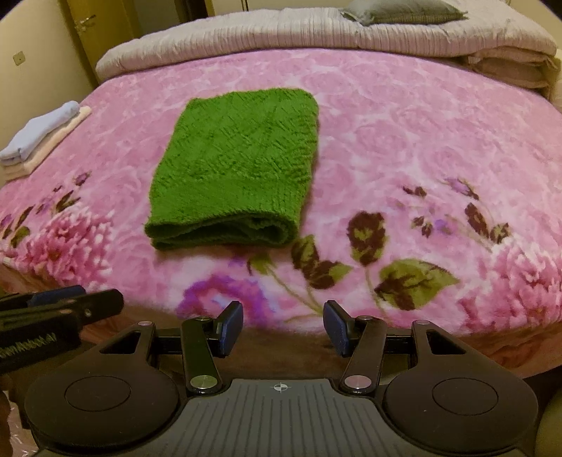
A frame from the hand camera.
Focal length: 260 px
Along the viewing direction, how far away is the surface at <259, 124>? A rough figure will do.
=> 29 centimeters.
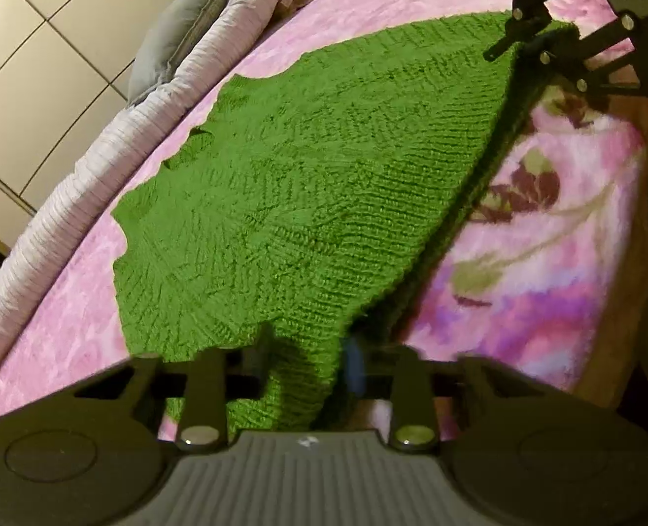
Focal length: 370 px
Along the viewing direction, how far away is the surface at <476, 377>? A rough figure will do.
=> 8 centimeters.
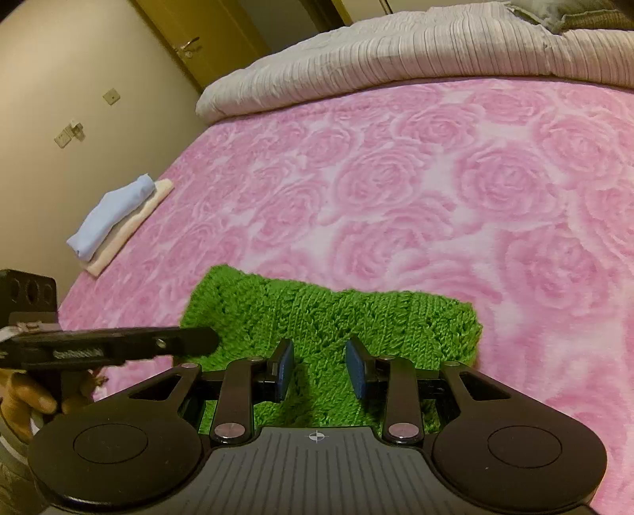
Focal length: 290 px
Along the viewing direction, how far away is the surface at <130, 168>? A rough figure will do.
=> 144 centimeters.
